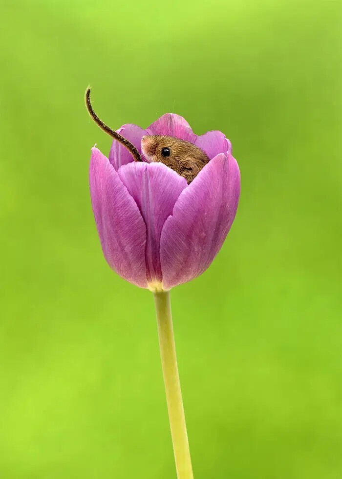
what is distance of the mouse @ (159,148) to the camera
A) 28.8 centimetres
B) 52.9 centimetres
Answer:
A
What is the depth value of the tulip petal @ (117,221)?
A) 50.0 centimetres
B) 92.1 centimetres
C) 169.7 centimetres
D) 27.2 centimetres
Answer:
D
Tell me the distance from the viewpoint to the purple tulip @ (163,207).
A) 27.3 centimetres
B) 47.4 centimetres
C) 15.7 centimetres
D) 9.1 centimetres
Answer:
A
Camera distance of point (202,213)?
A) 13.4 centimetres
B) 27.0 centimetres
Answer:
B
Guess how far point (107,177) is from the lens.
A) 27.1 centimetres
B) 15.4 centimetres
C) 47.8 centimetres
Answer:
A
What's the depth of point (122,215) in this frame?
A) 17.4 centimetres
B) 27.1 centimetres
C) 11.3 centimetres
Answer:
B
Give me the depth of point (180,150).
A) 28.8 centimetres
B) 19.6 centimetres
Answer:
A
